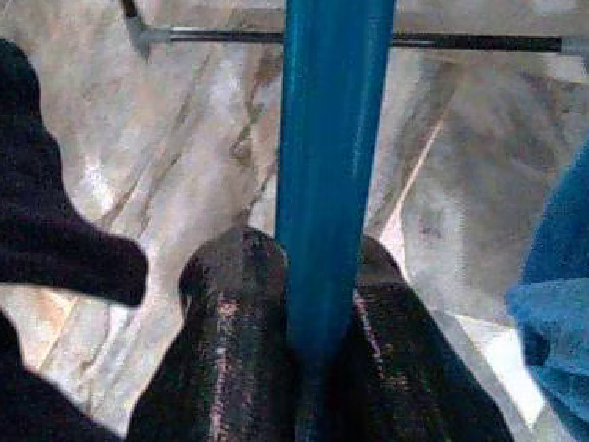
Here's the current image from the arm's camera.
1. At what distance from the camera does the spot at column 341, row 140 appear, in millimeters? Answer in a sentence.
The spot at column 341, row 140 sits 61 millimeters from the camera.
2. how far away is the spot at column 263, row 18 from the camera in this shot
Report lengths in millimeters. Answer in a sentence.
The estimated depth of the spot at column 263, row 18 from the camera is 876 millimeters.
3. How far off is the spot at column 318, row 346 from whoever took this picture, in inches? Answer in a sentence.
The range from the camera to the spot at column 318, row 346 is 2.7 inches.
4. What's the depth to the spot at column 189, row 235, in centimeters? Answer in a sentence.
Along the camera's viewing axis, the spot at column 189, row 235 is 83.6 centimeters out.
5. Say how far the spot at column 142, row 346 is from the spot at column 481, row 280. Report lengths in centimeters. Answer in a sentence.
The Euclidean distance from the spot at column 142, row 346 to the spot at column 481, row 280 measures 43.9 centimeters.
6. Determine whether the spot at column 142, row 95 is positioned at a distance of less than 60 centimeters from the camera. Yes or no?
No
